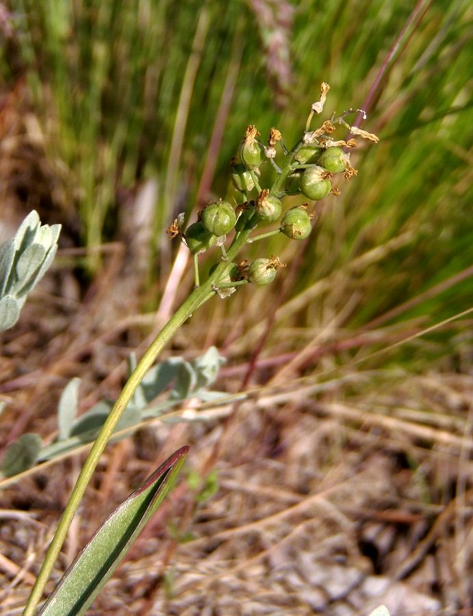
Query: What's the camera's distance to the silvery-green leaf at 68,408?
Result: 24.8 centimetres
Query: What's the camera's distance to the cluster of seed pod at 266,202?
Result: 19.5 centimetres
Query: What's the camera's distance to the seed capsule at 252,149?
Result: 20.2 centimetres
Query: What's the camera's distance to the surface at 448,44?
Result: 33.4 centimetres
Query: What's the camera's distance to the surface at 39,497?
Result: 32.1 centimetres
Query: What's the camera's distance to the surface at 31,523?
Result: 30.4 centimetres
